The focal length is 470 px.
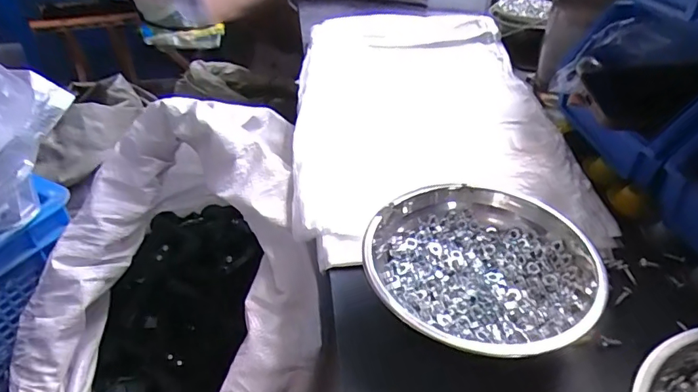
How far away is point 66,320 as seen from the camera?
1.716 feet

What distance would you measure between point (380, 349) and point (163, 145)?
35.2 centimetres

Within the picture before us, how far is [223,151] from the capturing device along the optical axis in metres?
0.55

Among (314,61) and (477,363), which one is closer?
(477,363)

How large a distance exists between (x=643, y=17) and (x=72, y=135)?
1.24m

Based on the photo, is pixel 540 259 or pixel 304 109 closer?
pixel 540 259

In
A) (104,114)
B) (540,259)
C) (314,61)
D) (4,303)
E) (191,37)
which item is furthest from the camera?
(191,37)

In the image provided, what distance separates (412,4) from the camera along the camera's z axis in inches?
38.77

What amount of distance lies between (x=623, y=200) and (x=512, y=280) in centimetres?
19.7

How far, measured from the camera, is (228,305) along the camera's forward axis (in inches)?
29.11

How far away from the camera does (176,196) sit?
81.0 cm

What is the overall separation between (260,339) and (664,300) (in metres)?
0.35

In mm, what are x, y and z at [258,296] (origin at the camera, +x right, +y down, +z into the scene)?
(-94, 105, 493)

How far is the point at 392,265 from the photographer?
0.38 meters

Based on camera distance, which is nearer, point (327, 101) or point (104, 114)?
point (327, 101)

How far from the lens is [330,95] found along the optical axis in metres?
0.81

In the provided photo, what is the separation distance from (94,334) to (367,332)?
16.37 inches

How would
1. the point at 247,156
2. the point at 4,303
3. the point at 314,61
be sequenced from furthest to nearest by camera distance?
the point at 314,61 → the point at 4,303 → the point at 247,156

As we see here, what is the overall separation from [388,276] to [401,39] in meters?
0.53

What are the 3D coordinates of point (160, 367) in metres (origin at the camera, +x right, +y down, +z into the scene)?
(-0.278, 0.253, 0.698)

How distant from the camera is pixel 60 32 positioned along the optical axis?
1430 millimetres

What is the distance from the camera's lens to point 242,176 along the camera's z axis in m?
0.52

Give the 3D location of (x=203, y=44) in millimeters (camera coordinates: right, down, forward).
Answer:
(-475, -492, 1542)
